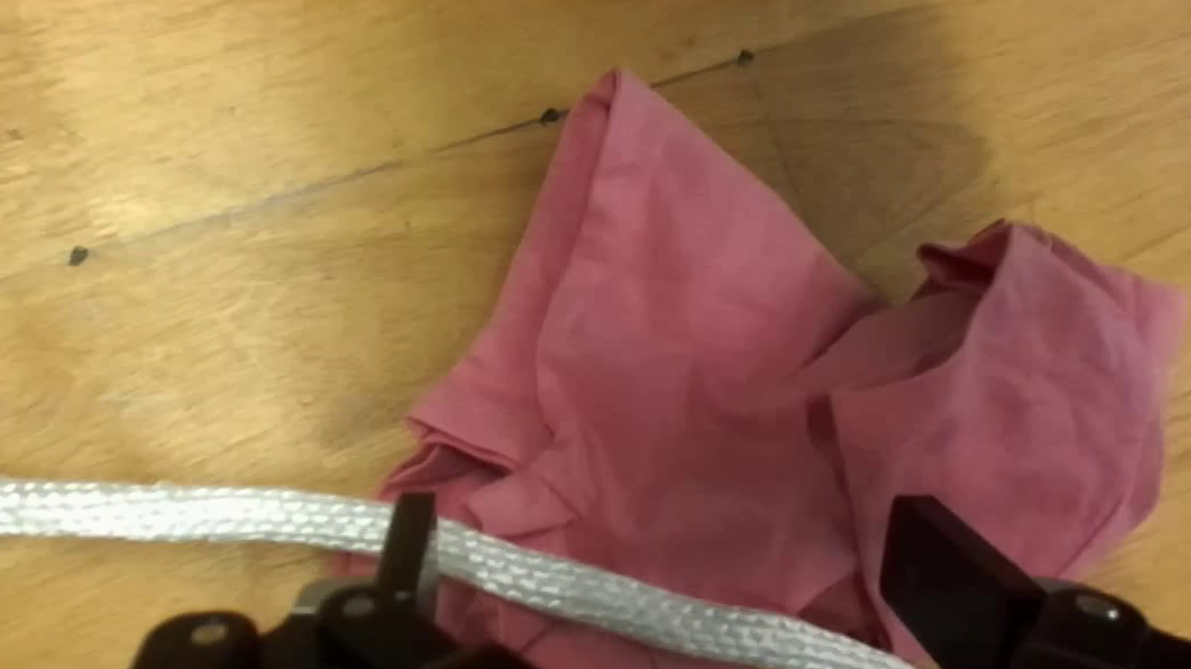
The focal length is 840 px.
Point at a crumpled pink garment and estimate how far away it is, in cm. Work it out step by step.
Location: (685, 369)
Endpoints: (506, 284), (1136, 522)
Span in the image = √((1136 - 506)² + (522 - 284)²) = 673 px
True span ≈ 17.6 cm
Distance from the camera = focal length · true span / span in the image = 840 · 17.6 / 673 = 22.0 cm
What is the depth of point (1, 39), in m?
0.243
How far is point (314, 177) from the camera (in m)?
0.250
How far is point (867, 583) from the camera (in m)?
0.209
